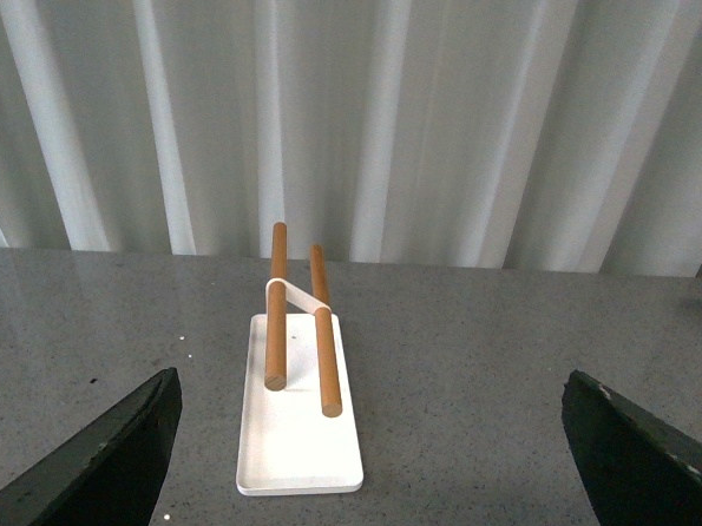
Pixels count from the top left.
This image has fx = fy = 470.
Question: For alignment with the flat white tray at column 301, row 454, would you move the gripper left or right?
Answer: Left

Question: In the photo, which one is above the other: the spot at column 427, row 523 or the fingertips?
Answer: The fingertips

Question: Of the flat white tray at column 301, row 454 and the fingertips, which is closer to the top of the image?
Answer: The fingertips

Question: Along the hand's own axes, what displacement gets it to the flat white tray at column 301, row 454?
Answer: Left by 2.8 centimeters; down by 26.3 centimeters; forward by 20.8 centimeters

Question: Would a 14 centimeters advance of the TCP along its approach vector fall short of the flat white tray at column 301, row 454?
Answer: Yes

